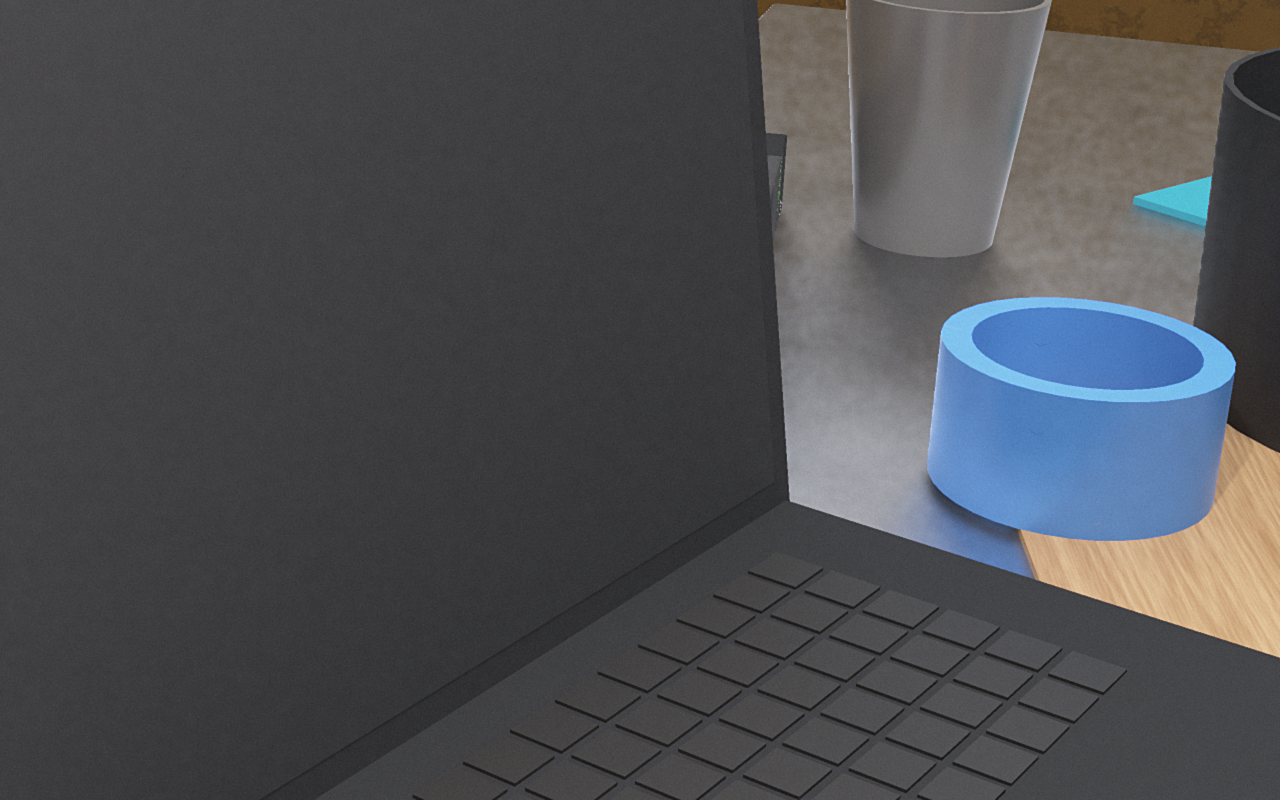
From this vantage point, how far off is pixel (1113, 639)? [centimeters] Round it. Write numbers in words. sixty-one centimetres
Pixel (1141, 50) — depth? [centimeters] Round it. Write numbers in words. one hundred thirty-seven centimetres
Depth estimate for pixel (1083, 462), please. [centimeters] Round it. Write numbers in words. sixty-nine centimetres
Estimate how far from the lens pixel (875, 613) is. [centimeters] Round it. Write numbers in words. sixty-one centimetres
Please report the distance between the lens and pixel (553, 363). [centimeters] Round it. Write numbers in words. fifty-eight centimetres
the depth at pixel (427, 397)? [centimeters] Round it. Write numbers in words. fifty-three centimetres
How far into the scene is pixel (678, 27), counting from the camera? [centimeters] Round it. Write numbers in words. sixty-one centimetres
